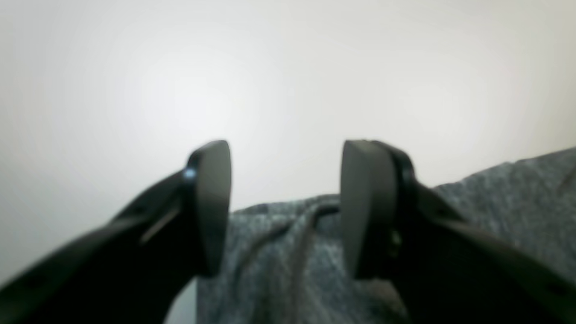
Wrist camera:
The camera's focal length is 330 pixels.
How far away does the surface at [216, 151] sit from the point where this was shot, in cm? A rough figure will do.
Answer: 11
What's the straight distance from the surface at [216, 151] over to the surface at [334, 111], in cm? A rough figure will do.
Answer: 13
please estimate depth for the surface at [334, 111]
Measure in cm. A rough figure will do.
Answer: 22
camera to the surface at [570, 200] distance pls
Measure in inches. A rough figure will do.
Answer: 7
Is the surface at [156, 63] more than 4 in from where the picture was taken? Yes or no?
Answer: yes
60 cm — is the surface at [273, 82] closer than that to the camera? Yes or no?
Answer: yes
